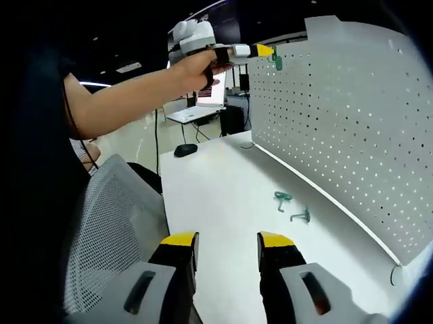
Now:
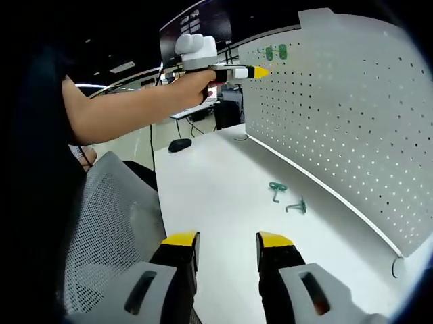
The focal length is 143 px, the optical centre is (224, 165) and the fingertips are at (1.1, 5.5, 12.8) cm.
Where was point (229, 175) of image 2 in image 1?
[234, 182]
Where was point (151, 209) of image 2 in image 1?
[156, 214]
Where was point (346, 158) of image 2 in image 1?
[351, 170]
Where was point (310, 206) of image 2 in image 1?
[314, 216]
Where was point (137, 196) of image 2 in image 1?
[141, 200]
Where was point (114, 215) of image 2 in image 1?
[118, 218]
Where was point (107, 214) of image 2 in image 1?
[111, 217]
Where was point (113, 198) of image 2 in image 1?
[117, 201]
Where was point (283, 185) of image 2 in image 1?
[289, 195]
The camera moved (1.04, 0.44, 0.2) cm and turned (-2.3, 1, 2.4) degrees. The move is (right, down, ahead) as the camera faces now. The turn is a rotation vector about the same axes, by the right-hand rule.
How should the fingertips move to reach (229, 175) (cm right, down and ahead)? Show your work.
Same point in image 1: (234, 182)
Lens distortion: small
Without the rotation = (234, 182) rotated by (2.3, -1, -2.4) degrees = (232, 176)
Shift in x = 232 - 229 = 3 px, too small to triangulate
Depth by eye ~ 39.0 cm
Right of the camera ~ 1.1 cm
Down from the camera ~ 2.6 cm
From the fingertips = (right, down, depth) - fingertips = (1.1, 2.6, 39.0) - (1.1, 5.5, 12.8) = (0.0, -2.9, 26.2) cm
Between the fingers? no
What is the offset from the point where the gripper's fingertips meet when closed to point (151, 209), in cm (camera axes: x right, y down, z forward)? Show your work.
Same point in image 1: (156, 214)
Lens distortion: too large to triangulate
Depth by eye ~ 29.7 cm
Right of the camera ~ -17.4 cm
Down from the camera ~ 10.5 cm
From the fingertips = (right, down, depth) - fingertips = (-17.4, 10.5, 29.7) - (1.1, 5.5, 12.8) = (-18.5, 5.0, 16.9) cm
Between the fingers? no
